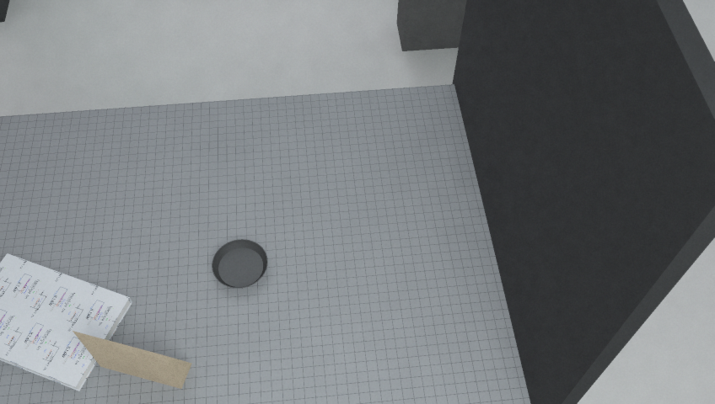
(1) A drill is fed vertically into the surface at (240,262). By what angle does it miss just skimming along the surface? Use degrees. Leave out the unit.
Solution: 90
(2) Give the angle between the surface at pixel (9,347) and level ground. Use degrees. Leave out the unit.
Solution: 0
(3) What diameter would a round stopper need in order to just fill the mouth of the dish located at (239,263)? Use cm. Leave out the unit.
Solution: 8.0
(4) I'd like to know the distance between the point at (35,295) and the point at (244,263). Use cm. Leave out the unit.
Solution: 29.7
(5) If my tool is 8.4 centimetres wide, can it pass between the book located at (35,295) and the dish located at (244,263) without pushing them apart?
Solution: yes
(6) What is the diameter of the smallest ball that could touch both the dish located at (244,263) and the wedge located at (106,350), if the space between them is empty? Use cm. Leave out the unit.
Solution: 11.8
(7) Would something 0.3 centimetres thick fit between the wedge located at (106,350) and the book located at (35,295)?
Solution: yes
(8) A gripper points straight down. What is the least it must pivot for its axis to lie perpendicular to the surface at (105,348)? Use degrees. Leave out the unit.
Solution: 90
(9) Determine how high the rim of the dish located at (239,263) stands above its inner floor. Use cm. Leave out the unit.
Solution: 1.2
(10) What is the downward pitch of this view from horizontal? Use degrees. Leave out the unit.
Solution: 57
